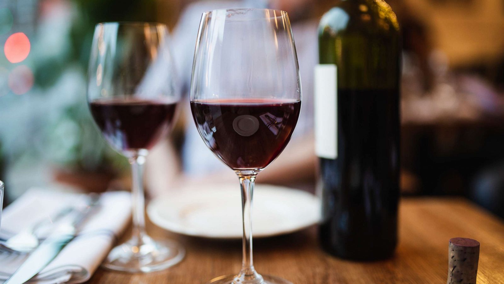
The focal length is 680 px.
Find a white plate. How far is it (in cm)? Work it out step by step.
Position in the image: (227, 211)
Opposite edges: (147, 211), (319, 210)
Span in pixels = √((319 − 147)² + (211 − 210)²) = 172 px
True span ≈ 19.5 cm
Depth = focal length × true span ÷ span in pixels = 680 × 19.5 ÷ 172 = 77.1 cm
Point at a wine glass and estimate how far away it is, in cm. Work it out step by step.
Position in the image: (245, 101)
Opposite edges: (245, 10), (249, 283)
Span in pixels = √((249 − 245)² + (283 − 10)²) = 273 px
True span ≈ 22.1 cm
Depth = focal length × true span ÷ span in pixels = 680 × 22.1 ÷ 273 = 55.0 cm
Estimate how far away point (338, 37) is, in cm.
65.2
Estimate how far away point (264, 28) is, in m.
0.543
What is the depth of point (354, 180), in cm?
63.6
